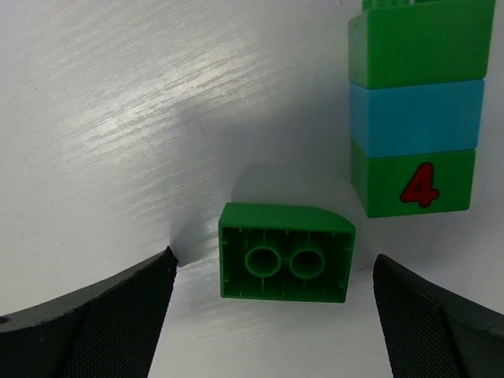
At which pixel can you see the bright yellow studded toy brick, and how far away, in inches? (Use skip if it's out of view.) skip
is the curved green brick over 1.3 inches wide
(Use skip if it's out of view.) yes
